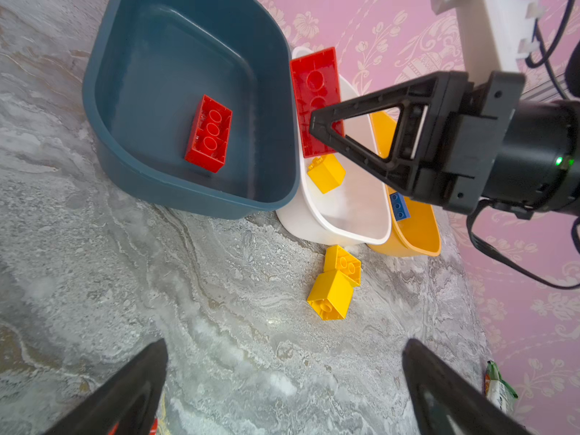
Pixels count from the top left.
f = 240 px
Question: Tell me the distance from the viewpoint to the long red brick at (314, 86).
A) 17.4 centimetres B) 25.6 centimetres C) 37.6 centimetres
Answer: A)

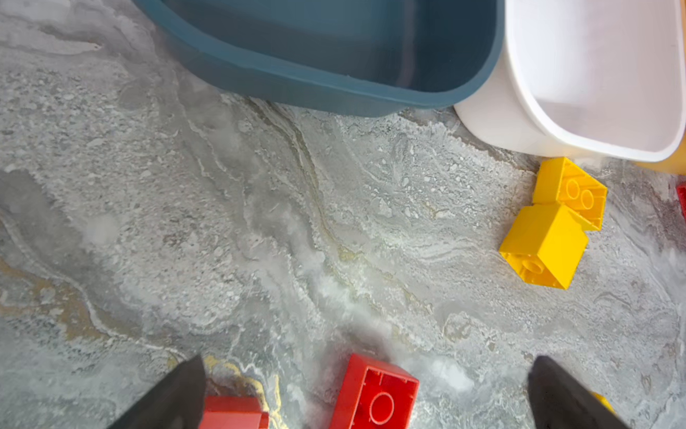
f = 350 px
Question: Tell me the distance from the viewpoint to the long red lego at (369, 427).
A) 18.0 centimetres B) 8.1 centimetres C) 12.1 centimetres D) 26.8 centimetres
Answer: A)

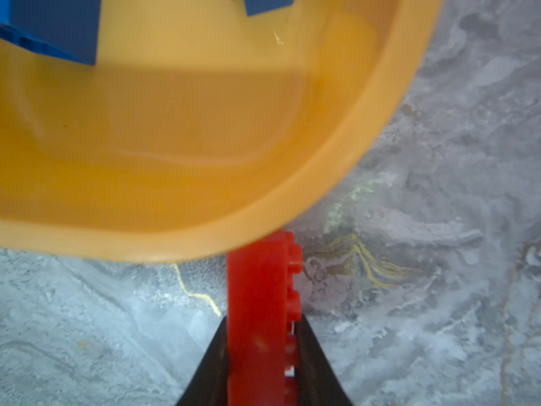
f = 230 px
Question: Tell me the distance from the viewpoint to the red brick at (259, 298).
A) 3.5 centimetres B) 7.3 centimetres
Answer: B)

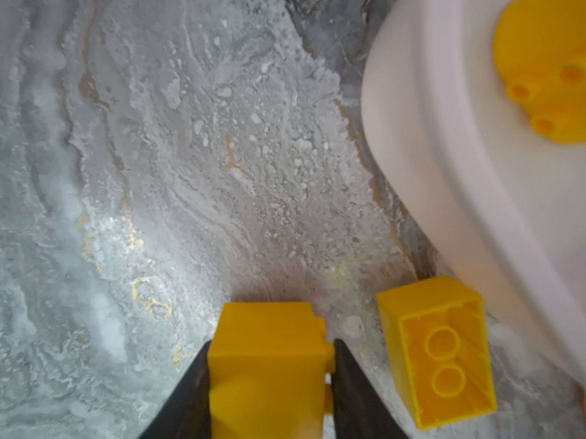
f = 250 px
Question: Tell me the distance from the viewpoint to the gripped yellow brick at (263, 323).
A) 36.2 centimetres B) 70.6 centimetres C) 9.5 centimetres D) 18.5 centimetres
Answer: C)

